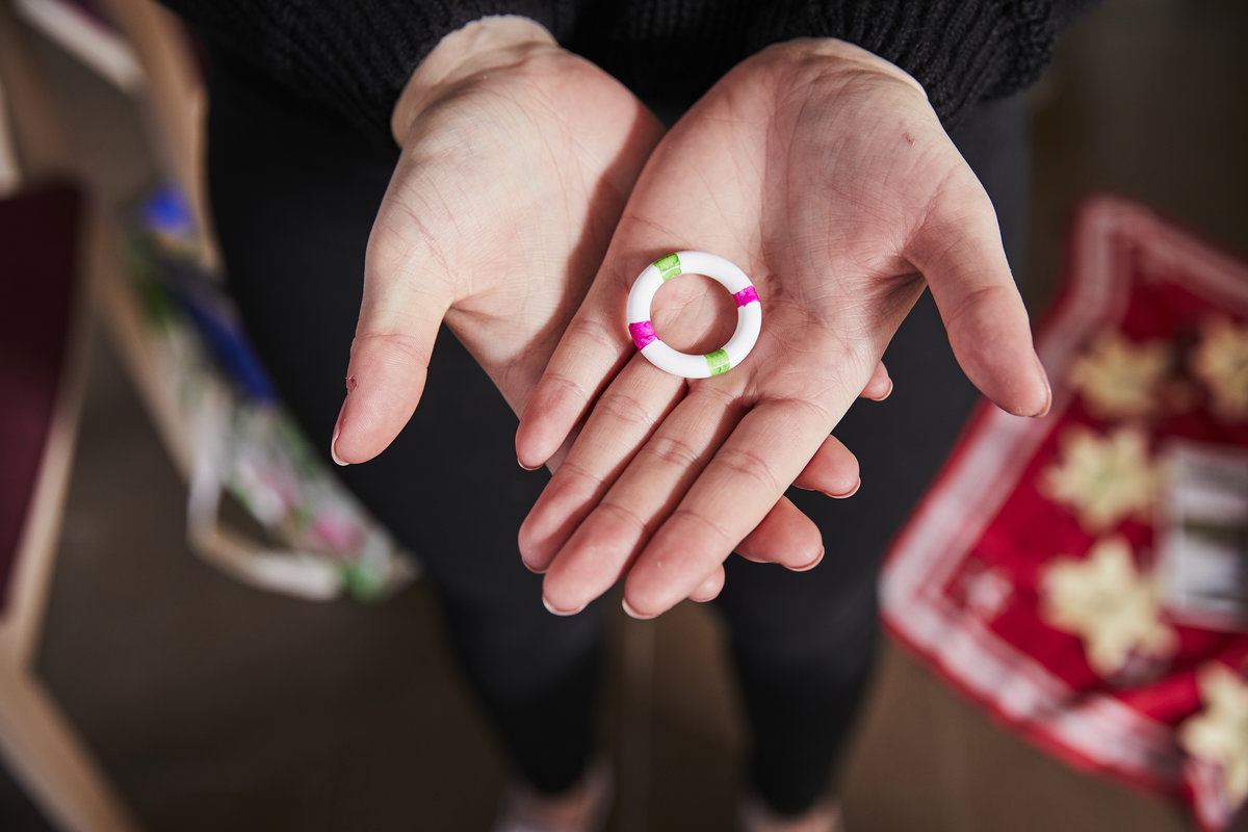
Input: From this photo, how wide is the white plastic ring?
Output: 3.8 centimeters
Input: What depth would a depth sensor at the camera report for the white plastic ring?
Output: 38.6 centimeters
